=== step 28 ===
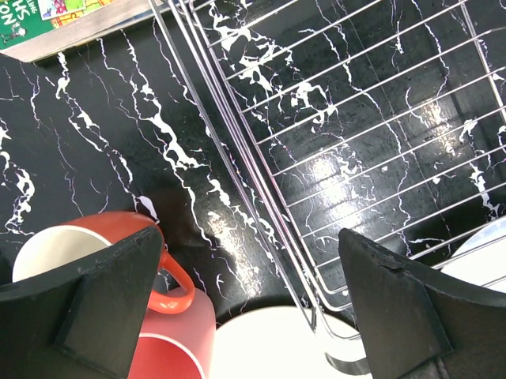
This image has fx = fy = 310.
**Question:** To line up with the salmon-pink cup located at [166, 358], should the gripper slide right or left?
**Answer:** left

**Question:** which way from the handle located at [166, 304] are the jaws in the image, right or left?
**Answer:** right

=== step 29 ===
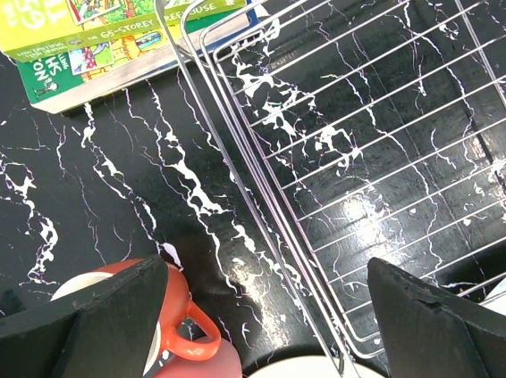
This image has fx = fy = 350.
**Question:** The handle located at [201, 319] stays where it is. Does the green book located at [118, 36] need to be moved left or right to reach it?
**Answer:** right

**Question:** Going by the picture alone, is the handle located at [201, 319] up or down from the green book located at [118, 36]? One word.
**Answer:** down

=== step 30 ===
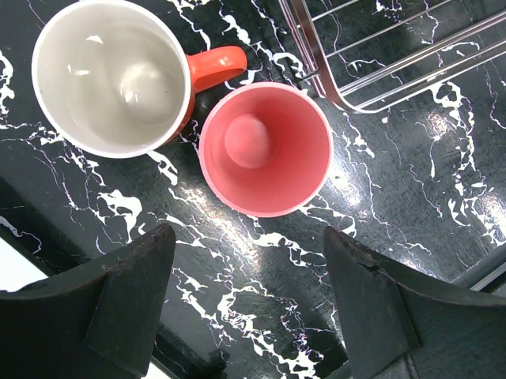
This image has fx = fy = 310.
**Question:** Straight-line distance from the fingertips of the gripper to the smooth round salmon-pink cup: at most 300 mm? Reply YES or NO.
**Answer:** YES

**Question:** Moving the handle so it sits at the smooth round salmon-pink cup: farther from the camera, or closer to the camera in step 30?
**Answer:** farther

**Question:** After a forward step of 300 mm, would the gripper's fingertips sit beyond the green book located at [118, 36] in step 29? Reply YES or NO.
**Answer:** YES

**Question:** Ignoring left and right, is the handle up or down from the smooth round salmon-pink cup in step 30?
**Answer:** up

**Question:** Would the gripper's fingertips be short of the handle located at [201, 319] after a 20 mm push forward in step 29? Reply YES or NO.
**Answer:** YES

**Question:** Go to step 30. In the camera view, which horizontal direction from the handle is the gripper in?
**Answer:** right

